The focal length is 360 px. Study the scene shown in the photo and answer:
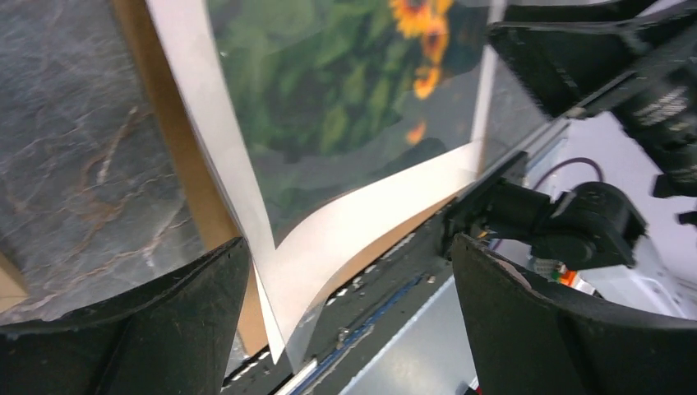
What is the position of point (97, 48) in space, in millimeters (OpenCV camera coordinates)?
(-90, -53, 123)

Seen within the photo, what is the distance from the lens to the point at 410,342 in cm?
41.7

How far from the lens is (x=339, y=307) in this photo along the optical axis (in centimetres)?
28.8

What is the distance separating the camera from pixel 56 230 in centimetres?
13.2

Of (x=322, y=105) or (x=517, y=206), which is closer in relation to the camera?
(x=322, y=105)

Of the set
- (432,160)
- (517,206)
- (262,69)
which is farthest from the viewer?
(517,206)

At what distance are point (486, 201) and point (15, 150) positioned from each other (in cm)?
40.2

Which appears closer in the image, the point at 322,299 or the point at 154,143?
the point at 154,143

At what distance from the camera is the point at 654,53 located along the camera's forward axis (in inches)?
8.01

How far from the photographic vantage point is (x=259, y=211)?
0.197 m

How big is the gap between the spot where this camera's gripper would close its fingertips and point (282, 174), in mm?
71

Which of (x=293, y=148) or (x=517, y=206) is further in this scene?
(x=517, y=206)

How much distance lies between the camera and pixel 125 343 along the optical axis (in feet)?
0.220

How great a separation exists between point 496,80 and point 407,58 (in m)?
0.155

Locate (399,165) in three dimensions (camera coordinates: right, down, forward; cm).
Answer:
(3.5, -2.6, 28.1)

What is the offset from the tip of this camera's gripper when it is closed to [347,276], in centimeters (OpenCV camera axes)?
(-0.4, 4.2, 13.0)

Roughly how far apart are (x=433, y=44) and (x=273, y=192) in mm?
163

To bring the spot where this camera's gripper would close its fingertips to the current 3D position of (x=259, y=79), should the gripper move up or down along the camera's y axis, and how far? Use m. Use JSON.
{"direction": "up", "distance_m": 0.076}

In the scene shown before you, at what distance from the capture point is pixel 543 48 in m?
0.235

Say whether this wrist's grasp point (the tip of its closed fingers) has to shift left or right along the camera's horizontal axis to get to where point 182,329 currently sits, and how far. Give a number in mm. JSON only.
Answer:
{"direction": "left", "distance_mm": 41}

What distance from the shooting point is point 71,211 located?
134 millimetres

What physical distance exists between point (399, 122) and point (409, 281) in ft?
0.576

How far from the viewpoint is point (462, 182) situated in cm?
37.7

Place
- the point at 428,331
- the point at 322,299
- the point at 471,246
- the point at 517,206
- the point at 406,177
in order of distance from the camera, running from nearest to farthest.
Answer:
1. the point at 471,246
2. the point at 322,299
3. the point at 406,177
4. the point at 517,206
5. the point at 428,331

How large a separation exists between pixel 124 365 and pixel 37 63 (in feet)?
0.350

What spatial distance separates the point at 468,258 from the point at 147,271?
0.465 feet

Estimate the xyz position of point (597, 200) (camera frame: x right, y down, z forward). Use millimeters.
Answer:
(242, 2, 352)
